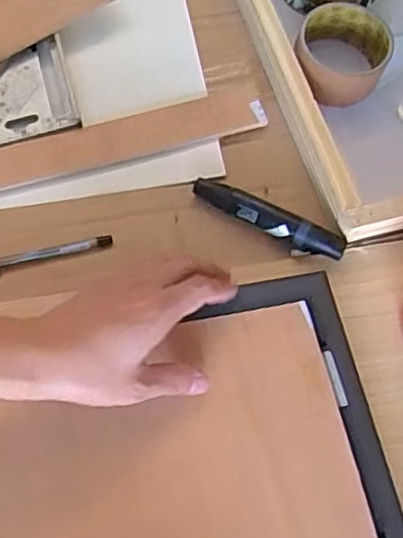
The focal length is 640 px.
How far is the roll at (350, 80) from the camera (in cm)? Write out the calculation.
Edges: (344, 2), (344, 107)
Actual span across the line of sight: about 9.7 cm
Apparent span = 107 - 2 = 105 px
Depth = focal length * actual span / apparent span = 640 * 9.7 / 105 = 59.1 cm
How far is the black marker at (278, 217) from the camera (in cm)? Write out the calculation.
Edges: (192, 185), (343, 255)
Actual span across the line of sight: about 13.8 cm
Apparent span = sqrt((343 - 192)^2 + (255 - 185)^2) = 166 px
Depth = focal length * actual span / apparent span = 640 * 13.8 / 166 = 53.2 cm
